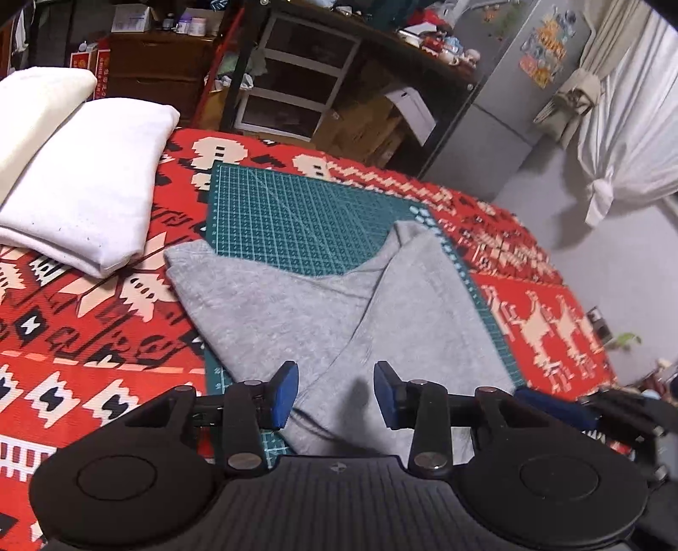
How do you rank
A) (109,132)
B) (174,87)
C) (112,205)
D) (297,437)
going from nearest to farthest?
(297,437) → (112,205) → (109,132) → (174,87)

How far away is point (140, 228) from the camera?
0.192 meters

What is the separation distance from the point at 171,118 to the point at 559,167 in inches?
66.45

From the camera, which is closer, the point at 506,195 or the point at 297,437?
the point at 297,437

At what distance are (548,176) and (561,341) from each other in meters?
1.369

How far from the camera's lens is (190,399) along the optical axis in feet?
0.284

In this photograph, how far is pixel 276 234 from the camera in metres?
0.281

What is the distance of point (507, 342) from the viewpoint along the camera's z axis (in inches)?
12.79

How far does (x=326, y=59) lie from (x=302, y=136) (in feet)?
1.505

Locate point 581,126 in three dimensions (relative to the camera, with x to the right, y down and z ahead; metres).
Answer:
(1.161, -0.813, 1.003)

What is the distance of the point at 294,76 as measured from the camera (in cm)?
128.1

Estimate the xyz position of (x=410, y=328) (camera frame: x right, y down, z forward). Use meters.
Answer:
(0.058, 0.026, 0.250)

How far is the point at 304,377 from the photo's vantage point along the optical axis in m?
0.181

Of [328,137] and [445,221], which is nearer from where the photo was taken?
[445,221]

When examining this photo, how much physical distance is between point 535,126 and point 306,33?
4.018 feet

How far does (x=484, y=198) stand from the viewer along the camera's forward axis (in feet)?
5.251

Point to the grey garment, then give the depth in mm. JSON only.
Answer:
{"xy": [339, 305], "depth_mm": 235}

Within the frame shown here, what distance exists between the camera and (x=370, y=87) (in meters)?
1.288
